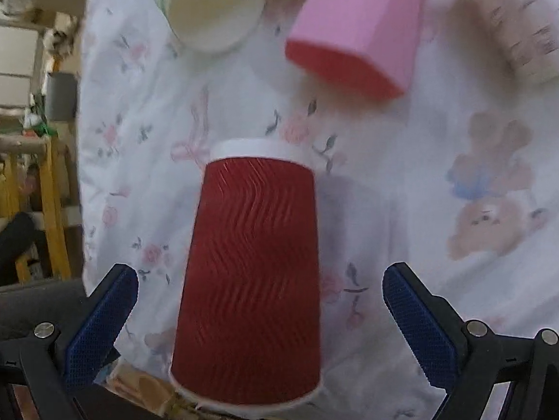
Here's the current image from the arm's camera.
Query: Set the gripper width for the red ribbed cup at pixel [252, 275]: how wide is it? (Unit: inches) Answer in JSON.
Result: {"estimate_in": 2.6}
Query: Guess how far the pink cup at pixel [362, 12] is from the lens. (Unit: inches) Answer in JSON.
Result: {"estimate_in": 4.2}
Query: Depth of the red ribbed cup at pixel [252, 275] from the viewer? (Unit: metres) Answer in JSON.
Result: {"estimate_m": 0.124}
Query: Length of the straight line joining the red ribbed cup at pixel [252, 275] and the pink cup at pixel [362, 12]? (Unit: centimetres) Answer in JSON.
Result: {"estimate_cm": 12.2}
